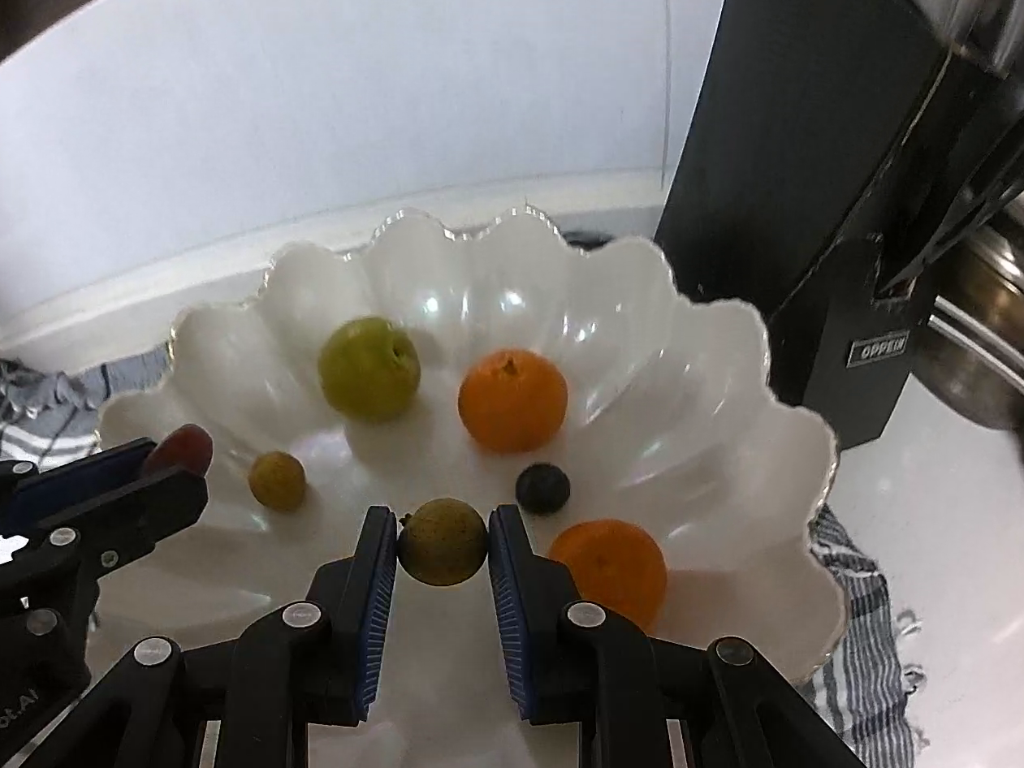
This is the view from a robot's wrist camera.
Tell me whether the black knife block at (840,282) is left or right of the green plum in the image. right
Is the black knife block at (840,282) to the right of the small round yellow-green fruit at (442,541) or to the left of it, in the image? right
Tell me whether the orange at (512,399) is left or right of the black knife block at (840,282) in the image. left
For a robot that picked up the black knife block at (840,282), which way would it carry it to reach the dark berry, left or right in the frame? left
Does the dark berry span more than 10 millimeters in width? yep
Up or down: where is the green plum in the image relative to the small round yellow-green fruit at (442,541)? up
